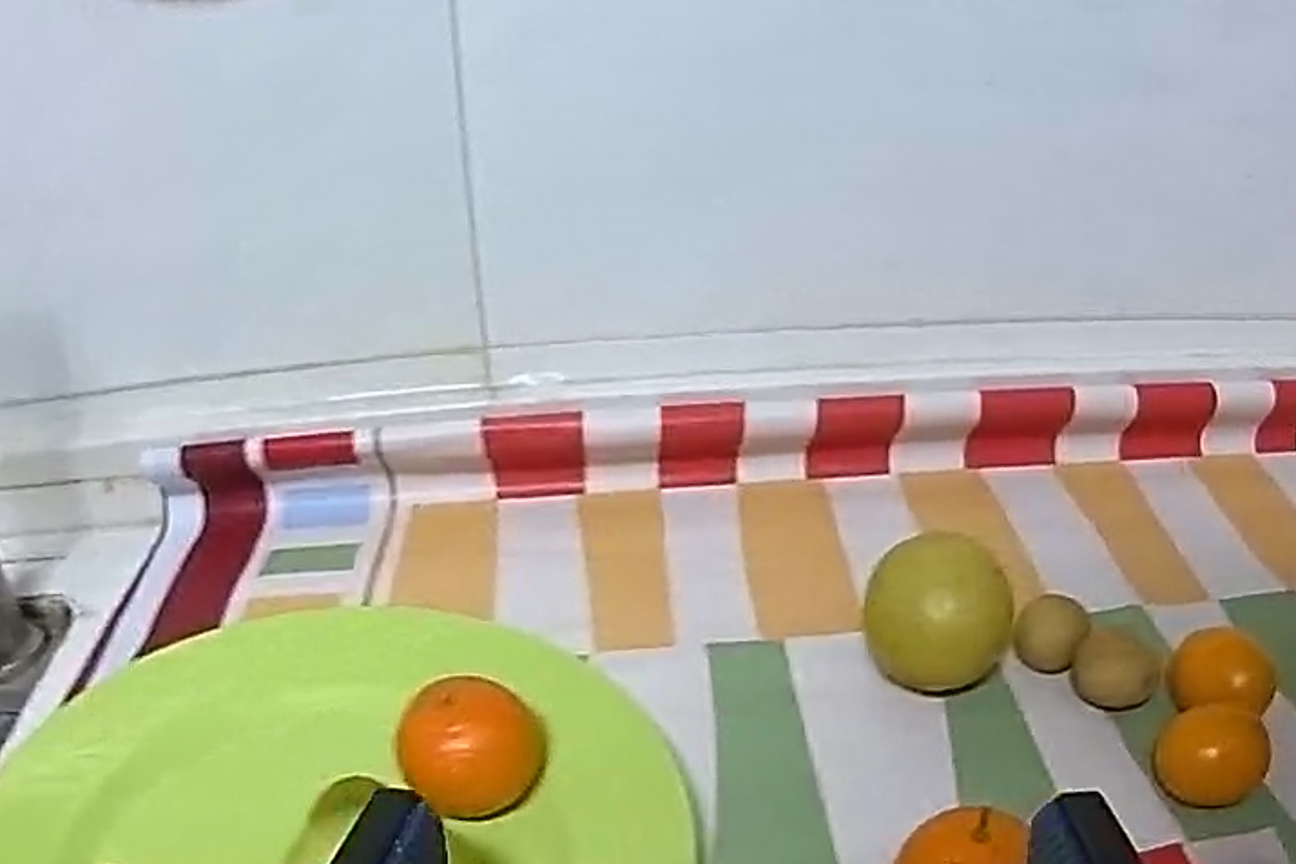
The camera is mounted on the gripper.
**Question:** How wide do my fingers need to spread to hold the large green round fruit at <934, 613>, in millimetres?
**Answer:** Looks like 47 mm.

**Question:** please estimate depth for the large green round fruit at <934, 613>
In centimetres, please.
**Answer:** Roughly 34.0 cm.

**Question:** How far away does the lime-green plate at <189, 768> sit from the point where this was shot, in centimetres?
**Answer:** 31.4 cm, roughly.

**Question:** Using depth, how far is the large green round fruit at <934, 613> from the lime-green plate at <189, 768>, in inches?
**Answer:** Approximately 9.4 in.

